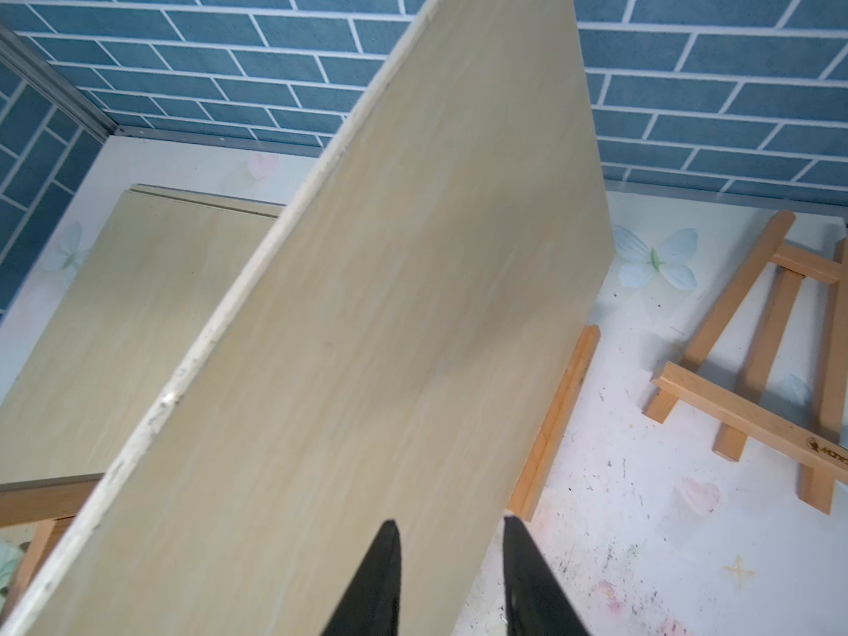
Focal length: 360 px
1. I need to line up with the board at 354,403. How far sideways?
left 4.0 centimetres
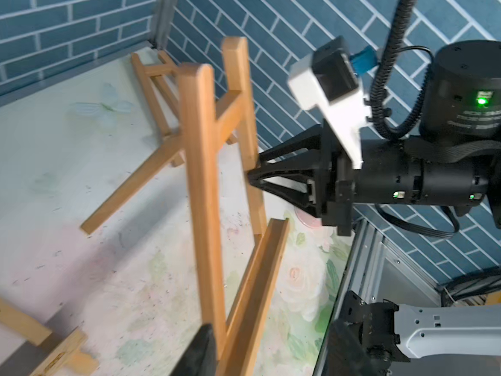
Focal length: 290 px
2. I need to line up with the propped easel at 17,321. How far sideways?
left 31.4 centimetres
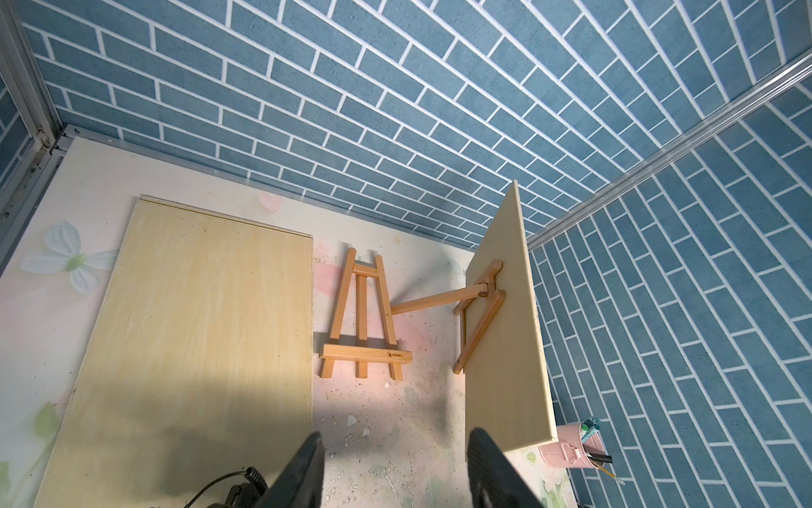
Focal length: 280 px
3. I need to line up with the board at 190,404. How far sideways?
left 29.5 centimetres
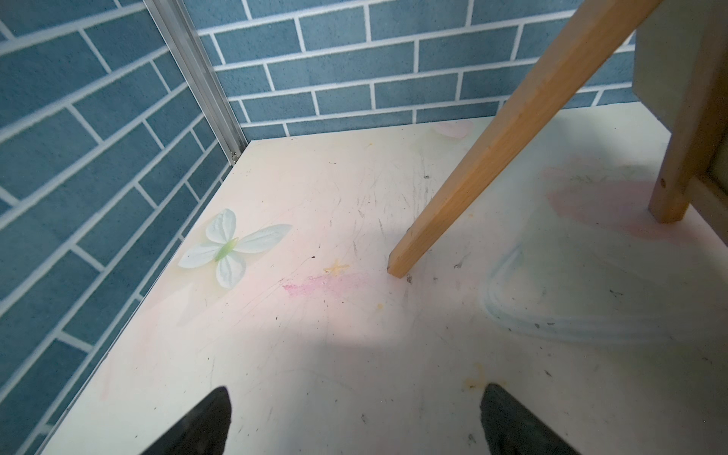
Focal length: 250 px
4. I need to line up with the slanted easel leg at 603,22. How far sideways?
right 7.9 centimetres
